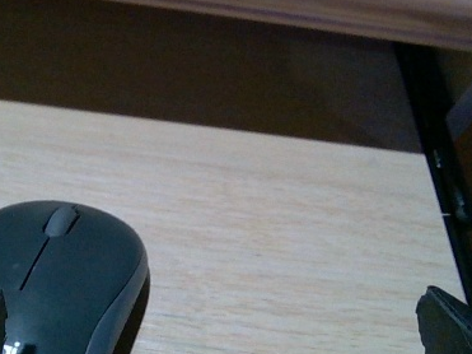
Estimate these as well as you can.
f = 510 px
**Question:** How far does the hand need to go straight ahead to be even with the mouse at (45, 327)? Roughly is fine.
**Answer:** Approximately 0.02 m

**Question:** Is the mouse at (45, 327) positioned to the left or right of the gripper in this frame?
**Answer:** Left

